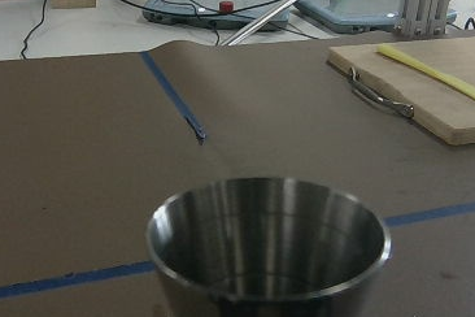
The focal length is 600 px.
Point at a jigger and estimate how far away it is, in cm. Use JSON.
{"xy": [266, 263], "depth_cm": 18.4}
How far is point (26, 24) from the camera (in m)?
1.171
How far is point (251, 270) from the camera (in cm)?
18.4
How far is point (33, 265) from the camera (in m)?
0.373
